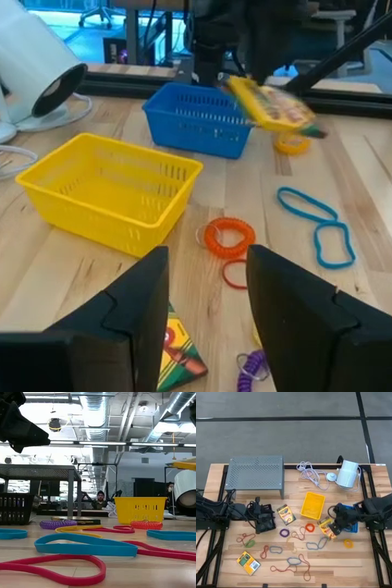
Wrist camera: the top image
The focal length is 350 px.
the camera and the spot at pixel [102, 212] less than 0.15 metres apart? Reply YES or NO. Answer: NO
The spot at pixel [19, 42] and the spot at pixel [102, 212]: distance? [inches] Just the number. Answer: 12.1
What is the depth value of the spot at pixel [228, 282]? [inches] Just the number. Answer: 12.4
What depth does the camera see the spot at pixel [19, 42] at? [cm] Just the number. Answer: 45.1
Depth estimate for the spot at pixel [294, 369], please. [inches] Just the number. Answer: 2.9
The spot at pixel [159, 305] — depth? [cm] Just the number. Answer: 8.1
